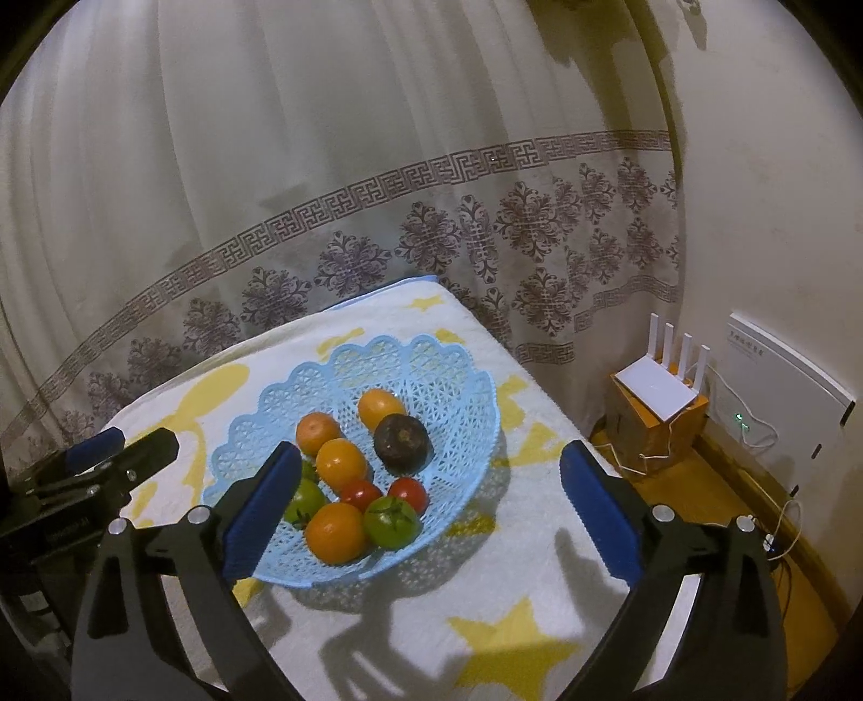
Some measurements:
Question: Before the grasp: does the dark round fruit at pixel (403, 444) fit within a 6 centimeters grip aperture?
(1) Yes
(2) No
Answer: (1)

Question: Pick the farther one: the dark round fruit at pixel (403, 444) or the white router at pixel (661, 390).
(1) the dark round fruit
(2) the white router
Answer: (2)

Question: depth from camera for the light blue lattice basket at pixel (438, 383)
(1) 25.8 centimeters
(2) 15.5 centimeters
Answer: (1)

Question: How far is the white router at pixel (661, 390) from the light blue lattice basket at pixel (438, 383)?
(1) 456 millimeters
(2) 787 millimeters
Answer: (2)

